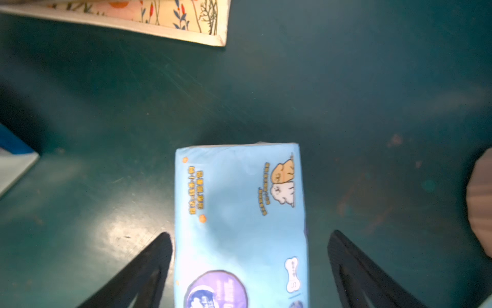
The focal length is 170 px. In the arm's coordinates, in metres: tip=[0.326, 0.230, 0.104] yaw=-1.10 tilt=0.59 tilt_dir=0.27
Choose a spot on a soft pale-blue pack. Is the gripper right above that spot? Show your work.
Soft pale-blue pack: pixel (239, 213)
Spot straight below the gripper: (241, 232)
Gap right in the picture: about -0.001 m
Gap up in the picture: about 0.012 m
Picture right, in the arm's axes = (cos(yaw), sin(yaw)) = (cos(-1.10), sin(-1.10)) = (0.454, -0.891)
Picture up, in the arm's axes = (-sin(yaw), cos(yaw)) = (0.891, 0.454)
Move = gap right * picture right + gap up * picture up = -0.001 * (0.454, -0.891) + 0.012 * (0.891, 0.454) = (0.010, 0.006) m
Target = tip + move = (0.326, 0.230) + (0.010, 0.006) = (0.336, 0.236) m
Length of the move = sqrt(0.010^2 + 0.006^2) = 0.012 m
Lined up (within 0.02 m)? 0.012 < 0.02, so yes
